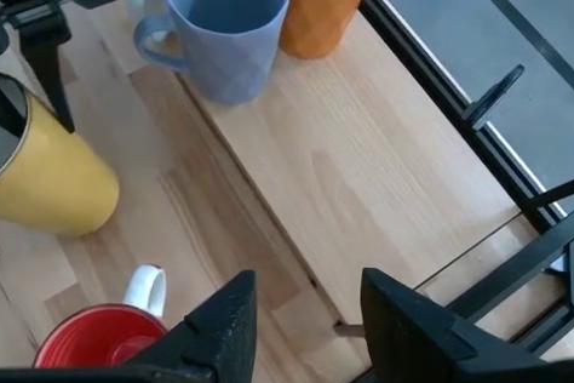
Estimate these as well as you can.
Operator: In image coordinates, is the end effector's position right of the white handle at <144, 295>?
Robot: Yes
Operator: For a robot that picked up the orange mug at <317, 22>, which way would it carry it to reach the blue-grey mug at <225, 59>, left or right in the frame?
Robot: left
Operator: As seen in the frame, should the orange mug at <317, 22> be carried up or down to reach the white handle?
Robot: down
